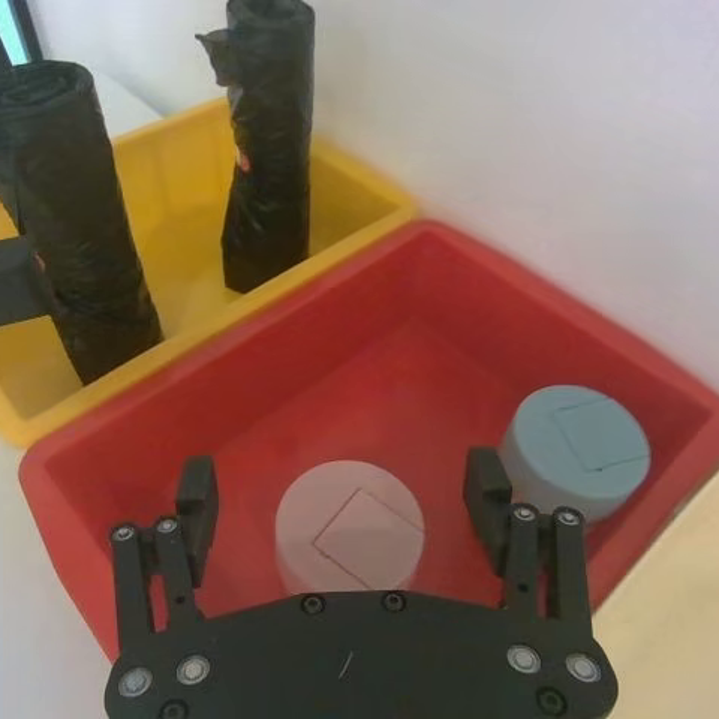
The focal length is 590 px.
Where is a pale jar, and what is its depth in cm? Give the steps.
Pixel: (348, 531)
Edge pixels: (277, 528), (423, 523)
Size in the image = √((423 - 277)² + (528 - 523)²) = 146 px
Real size ≈ 4.8 cm
Distance from the camera = focal length · real size / size in the image = 590 · 4.8 / 146 = 19.4 cm
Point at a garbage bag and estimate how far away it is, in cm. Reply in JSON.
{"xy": [62, 210], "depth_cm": 23.6}
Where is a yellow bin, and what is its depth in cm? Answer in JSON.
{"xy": [173, 158], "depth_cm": 39.3}
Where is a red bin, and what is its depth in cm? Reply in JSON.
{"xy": [435, 337], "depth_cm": 34.4}
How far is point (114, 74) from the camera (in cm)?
58.6
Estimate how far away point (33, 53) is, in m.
0.717
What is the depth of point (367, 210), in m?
0.351
